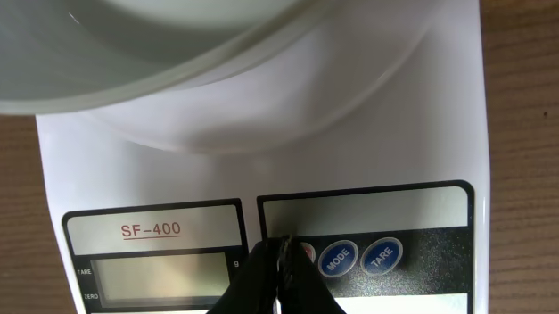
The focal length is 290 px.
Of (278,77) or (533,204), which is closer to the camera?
(278,77)

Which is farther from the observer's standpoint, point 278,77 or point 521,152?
point 521,152

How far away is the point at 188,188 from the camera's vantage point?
9.9 cm

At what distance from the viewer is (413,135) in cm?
8.9

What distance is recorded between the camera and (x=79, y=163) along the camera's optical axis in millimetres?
102

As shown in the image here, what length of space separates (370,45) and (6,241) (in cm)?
17.6

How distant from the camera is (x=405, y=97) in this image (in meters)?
0.088

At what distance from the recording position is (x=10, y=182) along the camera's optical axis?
13.1 centimetres

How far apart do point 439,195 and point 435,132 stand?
2.0 centimetres

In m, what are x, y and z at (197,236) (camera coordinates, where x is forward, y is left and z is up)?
(0.102, 0.029, -0.028)

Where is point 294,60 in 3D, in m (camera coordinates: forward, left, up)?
(0.083, -0.004, 0.027)

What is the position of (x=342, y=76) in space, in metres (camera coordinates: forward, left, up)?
(0.084, -0.018, 0.023)

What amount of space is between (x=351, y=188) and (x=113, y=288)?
96 mm

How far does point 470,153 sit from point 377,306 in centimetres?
5.9

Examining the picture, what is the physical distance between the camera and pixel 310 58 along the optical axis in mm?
83

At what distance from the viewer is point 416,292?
97 mm

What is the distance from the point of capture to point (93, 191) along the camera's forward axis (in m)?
0.103

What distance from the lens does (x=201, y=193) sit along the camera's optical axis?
9.8 centimetres

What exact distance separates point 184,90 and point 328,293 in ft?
0.223

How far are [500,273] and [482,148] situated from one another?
56 millimetres

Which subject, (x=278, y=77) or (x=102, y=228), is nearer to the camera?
(x=278, y=77)
